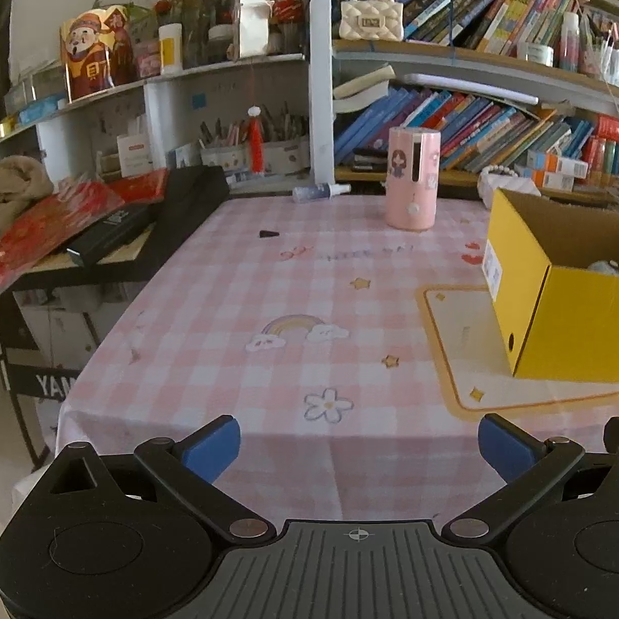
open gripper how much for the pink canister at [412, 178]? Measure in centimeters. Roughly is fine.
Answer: 8
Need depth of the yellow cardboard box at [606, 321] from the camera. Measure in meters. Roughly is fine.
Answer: 0.29
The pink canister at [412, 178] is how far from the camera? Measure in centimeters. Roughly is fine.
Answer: 56
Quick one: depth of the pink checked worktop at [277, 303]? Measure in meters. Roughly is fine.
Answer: 0.44
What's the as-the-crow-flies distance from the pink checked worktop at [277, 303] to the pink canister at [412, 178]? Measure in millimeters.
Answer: 300
